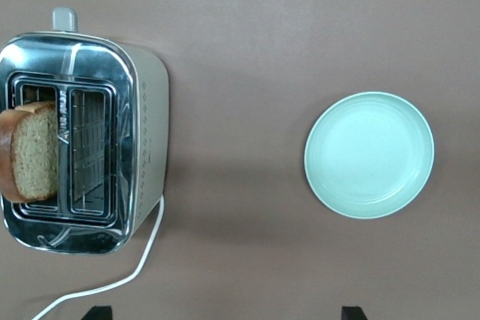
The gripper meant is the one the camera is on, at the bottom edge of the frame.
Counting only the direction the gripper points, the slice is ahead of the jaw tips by 9.3 inches.
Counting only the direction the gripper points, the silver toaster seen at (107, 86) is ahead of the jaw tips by 10.1 inches.
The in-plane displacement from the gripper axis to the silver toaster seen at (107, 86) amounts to 5.7 inches left and 5.0 inches up.
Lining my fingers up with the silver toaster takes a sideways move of 5.7 inches left.
